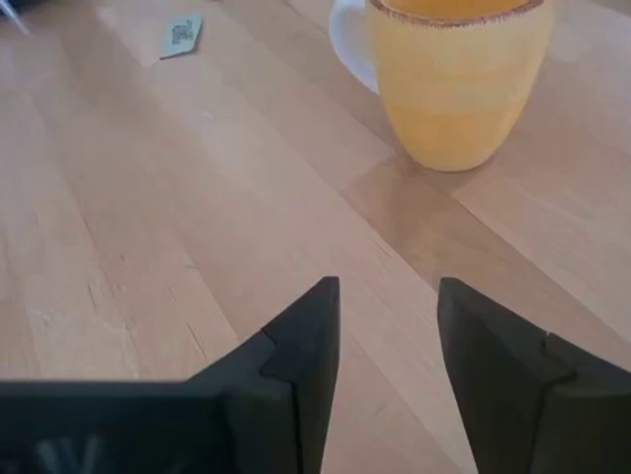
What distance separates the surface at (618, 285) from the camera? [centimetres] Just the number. 19.2
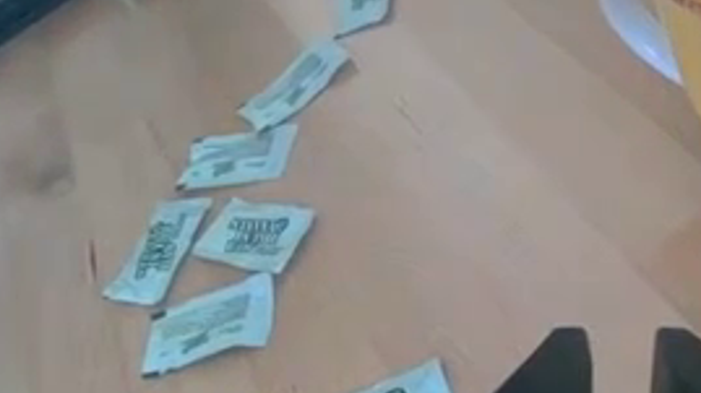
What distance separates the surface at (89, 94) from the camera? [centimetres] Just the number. 55.8
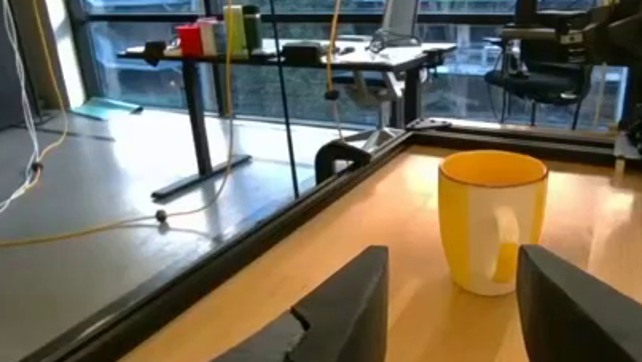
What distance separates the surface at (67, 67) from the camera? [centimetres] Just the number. 452.3
